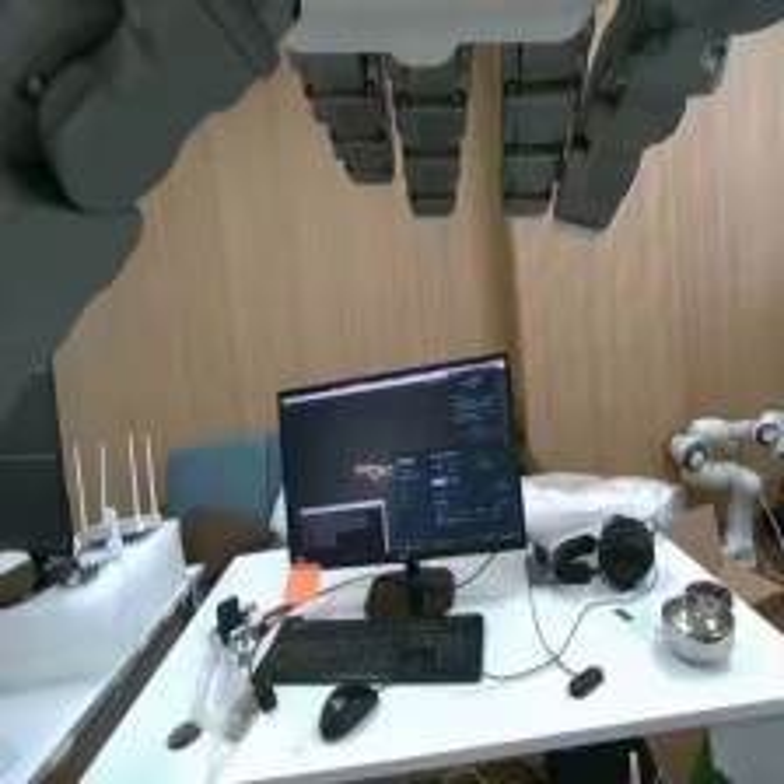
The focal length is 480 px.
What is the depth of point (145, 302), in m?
2.86
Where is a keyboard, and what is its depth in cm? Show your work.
Position in the image: (376, 649)
Edges: (267, 651), (480, 647)
Size in pixels = sqrt((480 - 267)^2 + (651 - 647)^2) = 213 px
Real size: about 44.2 cm
Distance from the camera = focal length * real size / size in pixels = 480 * 44.2 / 213 = 99.6 cm
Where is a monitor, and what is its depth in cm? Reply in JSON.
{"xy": [400, 470], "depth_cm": 110.7}
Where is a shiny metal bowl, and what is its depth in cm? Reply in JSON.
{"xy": [698, 624], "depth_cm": 81.9}
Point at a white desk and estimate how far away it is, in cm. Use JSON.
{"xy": [533, 701], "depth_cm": 78.9}
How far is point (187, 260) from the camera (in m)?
2.83
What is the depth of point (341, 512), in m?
1.13
